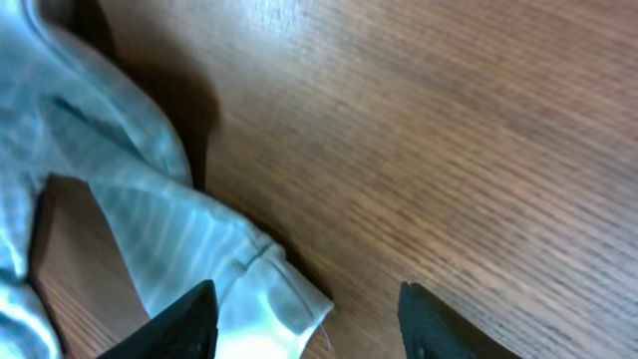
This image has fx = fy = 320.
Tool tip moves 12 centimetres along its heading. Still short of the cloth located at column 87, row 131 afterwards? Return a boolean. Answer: false
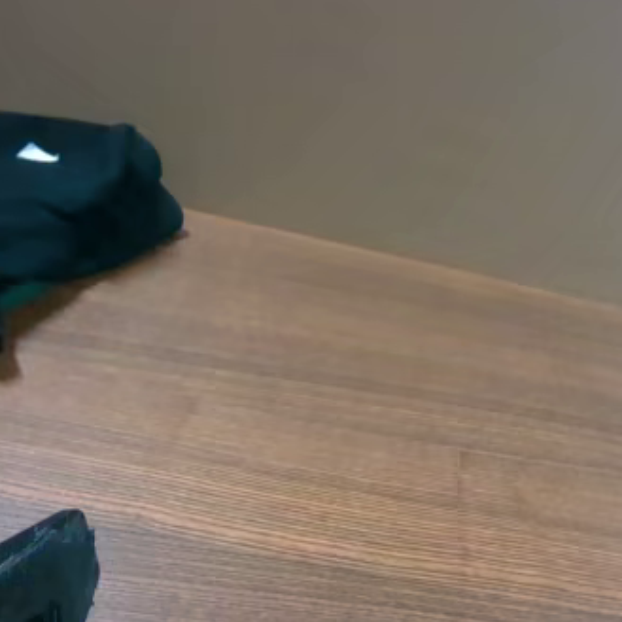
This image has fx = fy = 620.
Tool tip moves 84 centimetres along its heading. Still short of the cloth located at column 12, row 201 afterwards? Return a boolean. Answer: false
